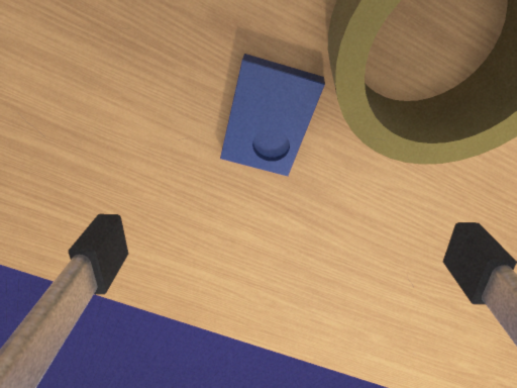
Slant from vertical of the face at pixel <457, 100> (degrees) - 0 degrees
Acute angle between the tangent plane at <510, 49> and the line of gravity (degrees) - 0 degrees
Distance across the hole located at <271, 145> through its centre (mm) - 24 millimetres
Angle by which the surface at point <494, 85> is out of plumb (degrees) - 0 degrees
